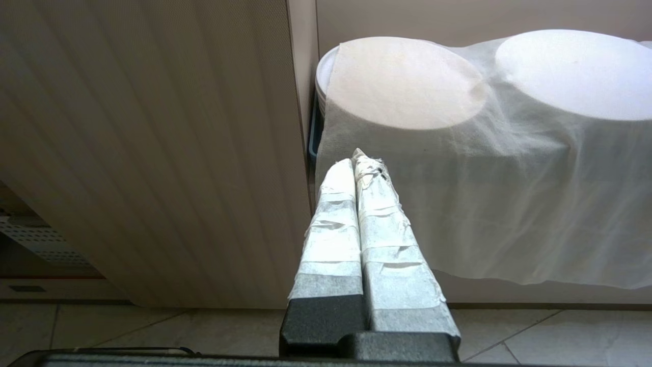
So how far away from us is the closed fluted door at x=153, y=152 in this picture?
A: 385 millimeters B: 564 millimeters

A

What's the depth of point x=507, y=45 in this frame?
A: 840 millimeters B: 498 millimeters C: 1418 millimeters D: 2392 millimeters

B

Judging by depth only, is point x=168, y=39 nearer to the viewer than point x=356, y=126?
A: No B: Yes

B

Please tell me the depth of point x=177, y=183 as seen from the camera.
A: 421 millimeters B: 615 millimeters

A

